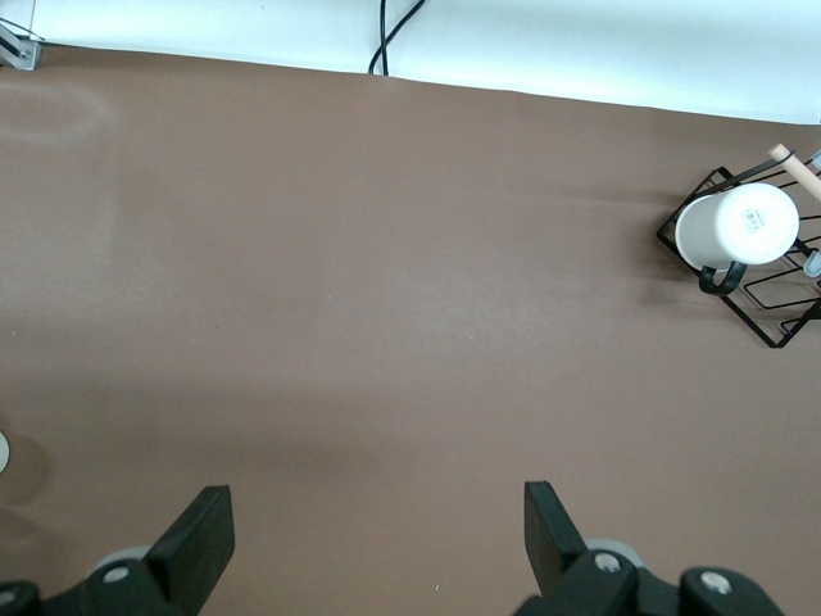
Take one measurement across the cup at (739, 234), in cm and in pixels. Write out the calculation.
Real size ≈ 9.1 cm
Edge pixels: (712, 195), (760, 264)
Apparent size = √((760 - 712)² + (264 - 195)²) = 84 px
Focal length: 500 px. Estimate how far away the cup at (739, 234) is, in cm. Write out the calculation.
Depth = focal length · real size / apparent size = 500 · 9.1 / 84 = 54.2 cm
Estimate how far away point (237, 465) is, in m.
0.63
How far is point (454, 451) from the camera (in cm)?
64.2
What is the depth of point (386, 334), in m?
0.65
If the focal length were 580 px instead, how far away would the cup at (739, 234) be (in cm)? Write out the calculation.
Depth = focal length · real size / apparent size = 580 · 9.1 / 84 = 62.8 cm
